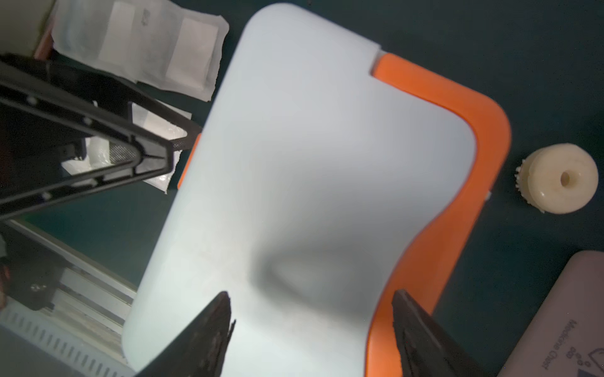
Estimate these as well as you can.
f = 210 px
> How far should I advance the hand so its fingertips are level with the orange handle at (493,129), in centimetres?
That'd be 4.3 centimetres.
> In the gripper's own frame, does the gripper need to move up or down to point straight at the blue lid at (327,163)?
You'd move up.
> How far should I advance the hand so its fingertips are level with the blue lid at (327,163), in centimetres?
That'd be 4.2 centimetres.
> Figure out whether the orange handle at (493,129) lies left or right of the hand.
I'd say right.
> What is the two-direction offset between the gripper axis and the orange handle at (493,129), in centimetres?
Go 9.1 centimetres right and 6.4 centimetres up.
